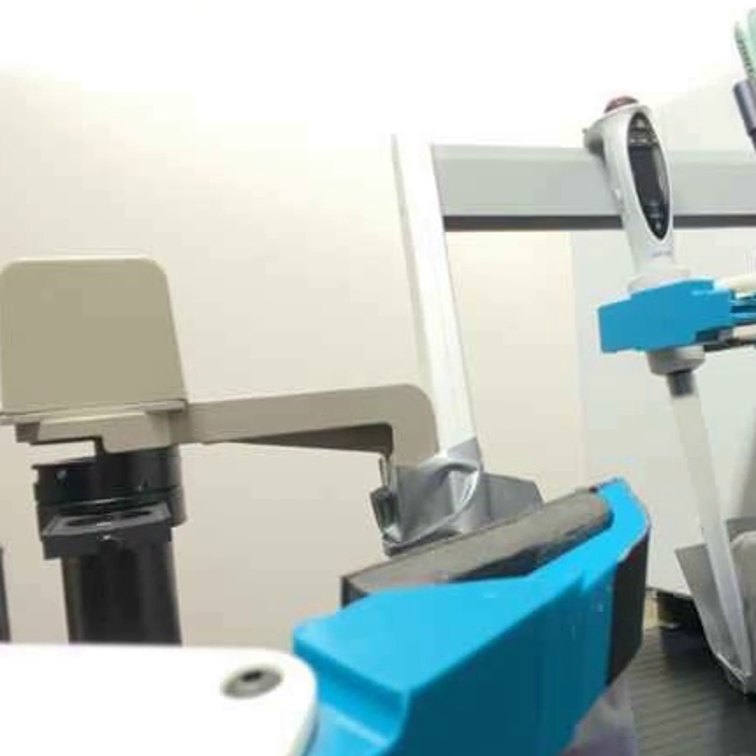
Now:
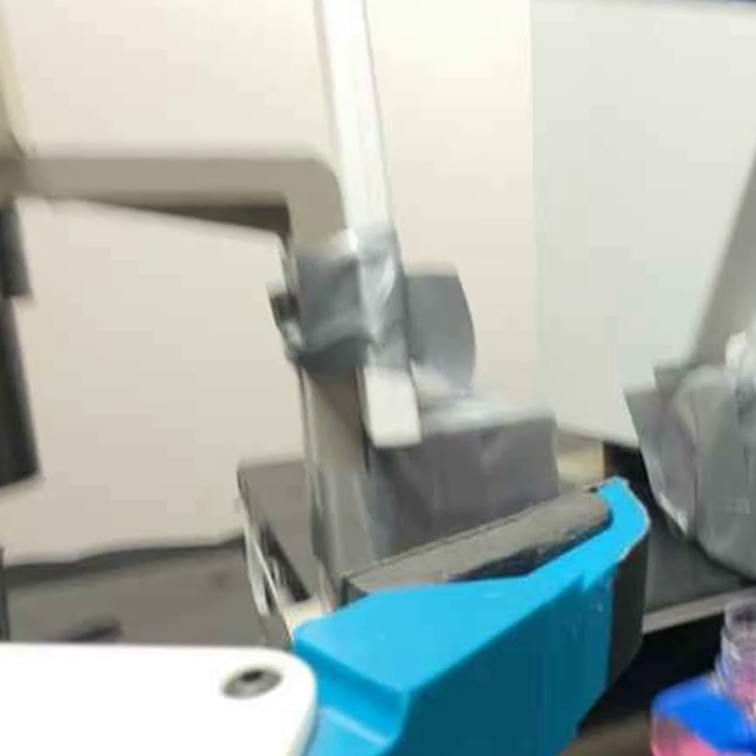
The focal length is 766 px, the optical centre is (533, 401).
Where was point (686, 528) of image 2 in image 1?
[745, 683]
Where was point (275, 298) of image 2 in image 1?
[377, 501]
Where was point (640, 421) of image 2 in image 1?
[691, 573]
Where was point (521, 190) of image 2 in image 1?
[562, 347]
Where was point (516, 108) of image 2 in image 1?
[554, 275]
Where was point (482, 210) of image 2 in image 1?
[527, 367]
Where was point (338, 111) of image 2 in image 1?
[428, 347]
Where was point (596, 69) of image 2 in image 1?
[629, 260]
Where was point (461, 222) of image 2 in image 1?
[508, 379]
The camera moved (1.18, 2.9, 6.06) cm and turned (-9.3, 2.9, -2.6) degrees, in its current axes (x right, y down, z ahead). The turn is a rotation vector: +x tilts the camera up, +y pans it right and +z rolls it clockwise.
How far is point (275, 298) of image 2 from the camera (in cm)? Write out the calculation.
Match in image 1: (377, 501)
Lens distortion: small
With the camera's turn undone = (377, 501) rotated by (9.3, -2.9, 2.6) degrees = (336, 368)
Parallax in y = 368 - 298 = 70 px
Pixels from centre = 368 - 401 = -33 px
Depth = (focal length * move down - pixels from centre * move ahead) / parallax = (766 * 2.9 - (-33) * 6.06) / 70 = (2221.4 - (-199.98)) / 70 = 2421.38 / 70 = 34.6 cm
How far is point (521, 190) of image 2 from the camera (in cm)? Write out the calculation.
Match in image 1: (562, 347)
Lens distortion: small
With the camera's turn undone = (562, 347) rotated by (9.3, -2.9, 2.6) degrees = (529, 220)
Parallax in y = 220 - 190 = 30 px
Pixels from centre = 220 - 401 = -181 px
Depth = (focal length * move down - pixels from centre * move ahead) / parallax = (766 * 2.9 - (-181) * 6.06) / 30 = (2221.4 - (-1096.86)) / 30 = 3318.26 / 30 = 110.6 cm
